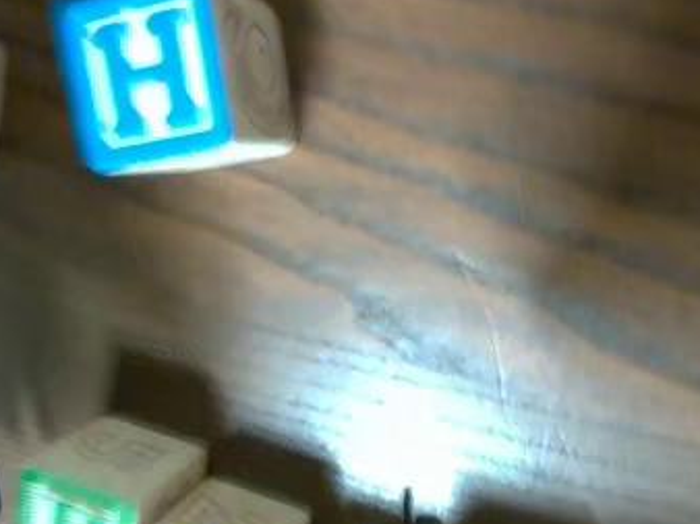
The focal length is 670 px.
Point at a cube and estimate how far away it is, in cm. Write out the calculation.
Pixel: (166, 38)
Edge pixels: (66, 89), (282, 49)
Apparent span = √((282 − 66)² + (89 − 49)²) = 220 px
Real span ≈ 4.2 cm
Depth = focal length × real span ÷ apparent span = 670 × 4.2 ÷ 220 = 12.8 cm
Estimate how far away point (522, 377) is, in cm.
14.4
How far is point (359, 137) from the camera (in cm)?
14.2
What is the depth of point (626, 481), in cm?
14.3
